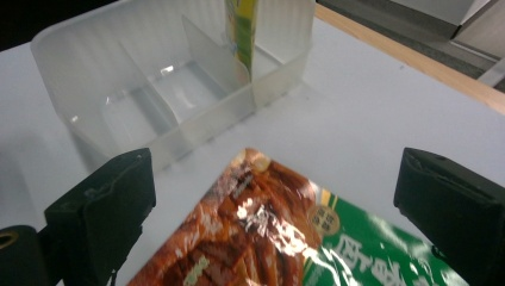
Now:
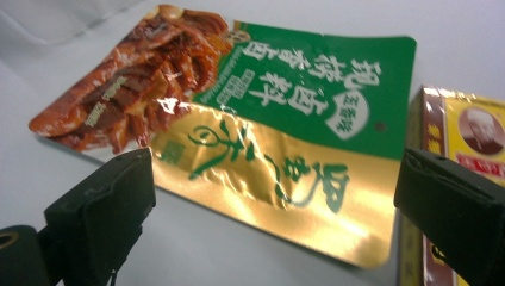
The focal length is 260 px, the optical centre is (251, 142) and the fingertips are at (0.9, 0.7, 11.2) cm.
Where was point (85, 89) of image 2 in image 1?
[167, 260]
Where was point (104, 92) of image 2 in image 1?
[185, 274]
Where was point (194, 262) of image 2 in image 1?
out of view
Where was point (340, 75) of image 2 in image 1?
out of view
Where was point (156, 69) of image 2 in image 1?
[239, 257]
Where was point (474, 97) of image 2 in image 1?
out of view
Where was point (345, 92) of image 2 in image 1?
out of view
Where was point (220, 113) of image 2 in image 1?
out of view
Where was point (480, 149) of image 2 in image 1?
out of view
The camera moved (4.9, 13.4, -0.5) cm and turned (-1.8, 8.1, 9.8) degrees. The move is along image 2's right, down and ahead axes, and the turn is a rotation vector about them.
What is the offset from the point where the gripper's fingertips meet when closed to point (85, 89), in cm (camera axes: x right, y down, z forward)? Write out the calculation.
Match in image 1: (167, 260)
Lens distortion: small
With the camera's turn undone = (167, 260) rotated by (1.8, -8.1, -9.8) degrees = (148, 272)
Shift in y = 272 - 89 = 183 px
Pixels from centre = 272 - 142 = 130 px
Depth = (focal length · move down - pixels from centre · move ahead) / shift = (260 · 13.4 - 130 · (-0.5)) / 183 = (3484 - (-65)) / 183 = 3549 / 183 = 19.4 cm
Right of the camera ≈ -12.6 cm
Down from the camera ≈ -3.9 cm
From the fingertips = (right, down, depth) - fingertips = (-12.6, -3.9, 19.4) - (0.9, 0.7, 11.2) = (-13.5, -4.6, 8.2) cm
Would the fingertips close on that exact spot? no
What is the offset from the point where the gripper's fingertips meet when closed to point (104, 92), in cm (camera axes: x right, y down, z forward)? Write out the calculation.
Match in image 1: (185, 274)
Lens distortion: small
With the camera's turn undone = (185, 274) rotated by (1.8, -8.1, -9.8) degrees = (170, 282)
Shift in y = 282 - 92 = 190 px
Pixels from centre = 282 - 142 = 140 px
Depth = (focal length · move down - pixels from centre · move ahead) / shift = (260 · 13.4 - 140 · (-0.5)) / 190 = (3484 - (-70)) / 190 = 3554 / 190 = 18.7 cm
Right of the camera = (x - centre x) · depth / focal length = (104 - 251) · 18.7 / 260 = -10.6 cm
Down from the camera = (y - centre y) · depth / focal length = (92 - 142) · 18.7 / 260 = -3.6 cm
From the fingertips = (right, down, depth) - fingertips = (-10.6, -3.6, 18.7) - (0.9, 0.7, 11.2) = (-11.5, -4.3, 7.5) cm
Would the fingertips close on that exact spot? no
